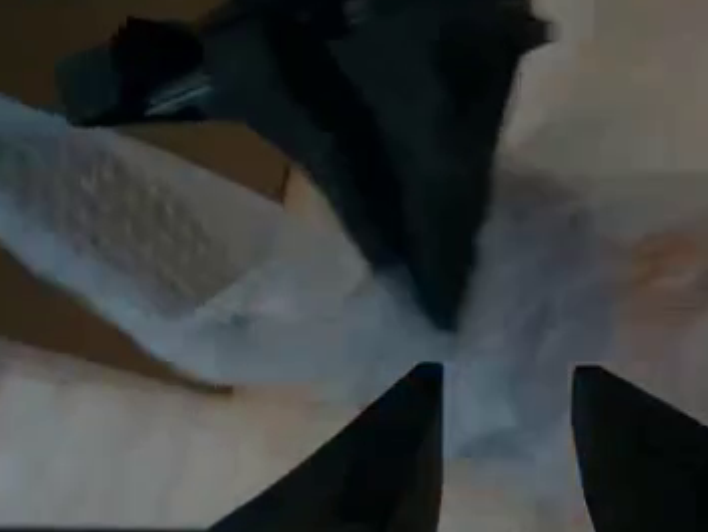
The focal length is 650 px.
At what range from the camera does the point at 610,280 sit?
9.86 inches

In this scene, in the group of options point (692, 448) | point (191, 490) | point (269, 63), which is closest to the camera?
point (692, 448)

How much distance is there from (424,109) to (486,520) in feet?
0.565

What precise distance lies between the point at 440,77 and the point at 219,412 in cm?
26.9

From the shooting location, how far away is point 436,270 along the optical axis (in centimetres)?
15.2

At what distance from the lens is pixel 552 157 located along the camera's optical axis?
0.293 meters

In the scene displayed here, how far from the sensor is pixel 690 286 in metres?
0.230

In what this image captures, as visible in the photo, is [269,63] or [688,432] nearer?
[688,432]

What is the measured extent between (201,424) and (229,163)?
14.3 centimetres

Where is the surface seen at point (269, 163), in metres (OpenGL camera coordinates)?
(-0.047, 0.060, -0.391)

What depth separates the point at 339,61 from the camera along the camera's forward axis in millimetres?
148

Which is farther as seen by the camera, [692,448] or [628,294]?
[628,294]

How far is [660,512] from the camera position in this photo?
0.219 ft

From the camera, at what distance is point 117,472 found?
1.300 feet

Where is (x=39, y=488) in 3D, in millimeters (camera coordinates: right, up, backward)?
(-198, -142, -439)

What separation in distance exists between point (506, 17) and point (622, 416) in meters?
0.100

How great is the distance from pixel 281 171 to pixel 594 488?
332 millimetres

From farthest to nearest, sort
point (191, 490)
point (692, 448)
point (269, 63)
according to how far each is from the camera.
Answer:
1. point (191, 490)
2. point (269, 63)
3. point (692, 448)

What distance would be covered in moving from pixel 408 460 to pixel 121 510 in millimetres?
357

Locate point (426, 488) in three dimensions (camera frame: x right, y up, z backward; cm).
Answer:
(0.9, -2.9, -8.2)

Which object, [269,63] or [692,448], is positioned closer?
[692,448]

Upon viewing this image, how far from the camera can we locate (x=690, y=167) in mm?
248

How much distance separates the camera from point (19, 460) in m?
0.467
